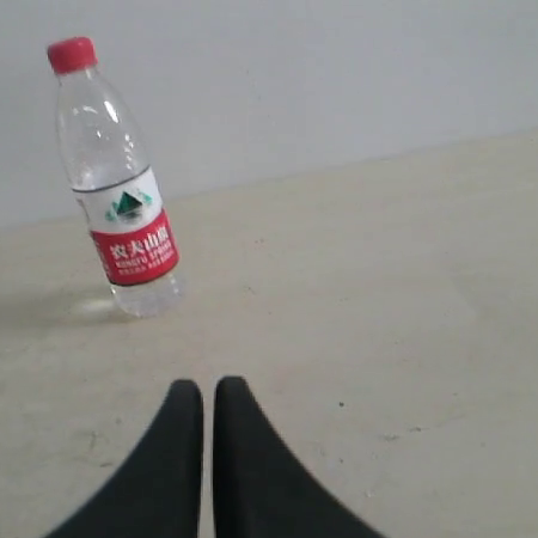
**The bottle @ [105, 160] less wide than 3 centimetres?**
no

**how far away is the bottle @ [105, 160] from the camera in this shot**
Close to 43.2 centimetres.

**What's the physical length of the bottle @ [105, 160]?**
21.9 centimetres end to end.

